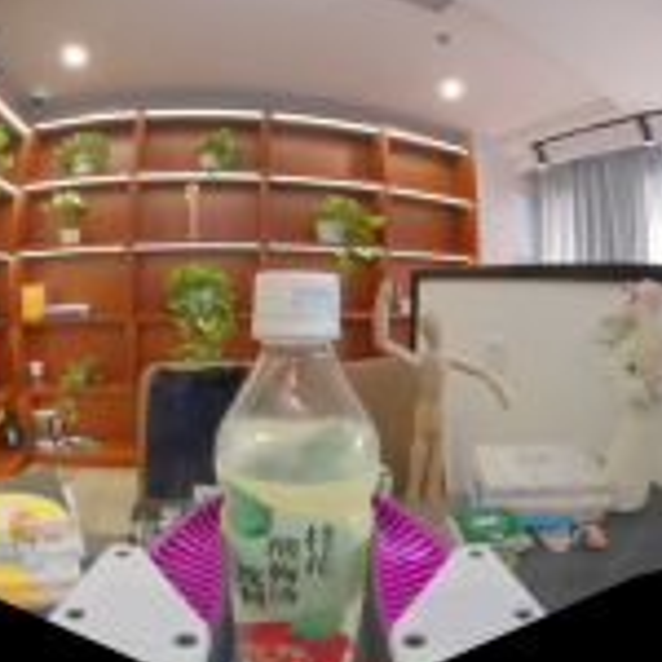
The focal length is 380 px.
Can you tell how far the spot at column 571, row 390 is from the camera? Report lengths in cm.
~78.3 centimeters
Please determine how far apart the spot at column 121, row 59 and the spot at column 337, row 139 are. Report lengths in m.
~1.566 meters
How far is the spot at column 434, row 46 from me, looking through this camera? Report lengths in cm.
~164.5 centimeters
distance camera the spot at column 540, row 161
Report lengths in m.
~2.588 meters
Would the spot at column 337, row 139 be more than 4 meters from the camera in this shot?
No
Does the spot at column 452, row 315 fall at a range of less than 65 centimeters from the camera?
No
